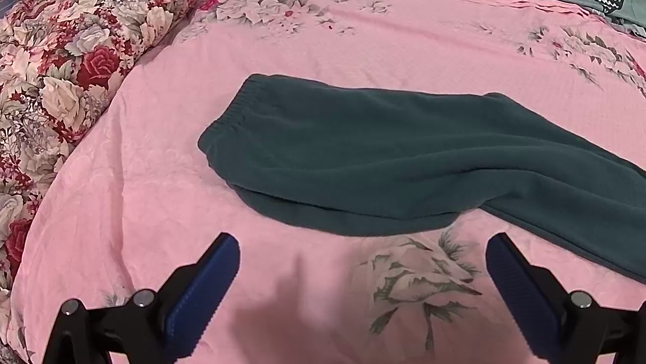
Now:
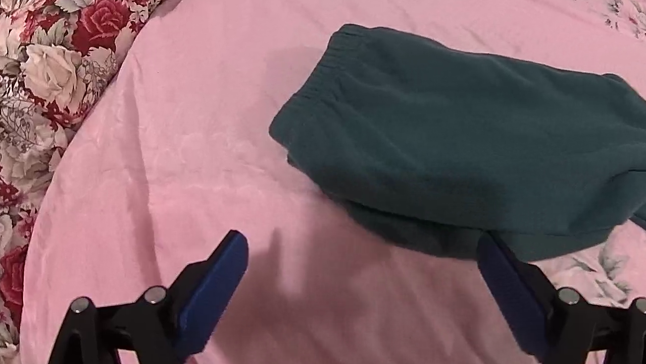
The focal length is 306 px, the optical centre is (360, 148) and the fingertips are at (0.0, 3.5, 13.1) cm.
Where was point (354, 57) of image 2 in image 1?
[253, 96]
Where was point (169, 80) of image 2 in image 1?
[144, 114]
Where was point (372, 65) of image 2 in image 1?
[263, 101]
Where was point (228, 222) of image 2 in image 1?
[167, 204]
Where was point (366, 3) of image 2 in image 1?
[289, 57]
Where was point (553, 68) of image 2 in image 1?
[427, 93]
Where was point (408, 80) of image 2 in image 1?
[288, 111]
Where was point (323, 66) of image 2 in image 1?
[234, 103]
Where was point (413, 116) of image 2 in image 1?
[290, 135]
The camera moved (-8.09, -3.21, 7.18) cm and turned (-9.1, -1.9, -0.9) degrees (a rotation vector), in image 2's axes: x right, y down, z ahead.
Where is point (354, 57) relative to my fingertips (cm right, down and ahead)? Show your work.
In image 1: (253, 96)
Lens distortion: too large to triangulate
Depth ≈ 17.5 cm
Right of the camera ≈ -0.4 cm
Down from the camera ≈ -5.4 cm
From the fingertips = (right, down, depth) - fingertips = (-0.4, -5.4, 17.5) - (0.0, 3.5, 13.1) = (-0.4, -8.9, 4.4) cm
Between the fingers? no
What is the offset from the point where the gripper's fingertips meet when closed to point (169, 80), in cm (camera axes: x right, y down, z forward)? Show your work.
In image 1: (144, 114)
Lens distortion: too large to triangulate
Depth ≈ 21.7 cm
Right of the camera ≈ -16.2 cm
Down from the camera ≈ -5.7 cm
From the fingertips = (right, down, depth) - fingertips = (-16.2, -5.7, 21.7) - (0.0, 3.5, 13.1) = (-16.2, -9.2, 8.6) cm
Between the fingers? no
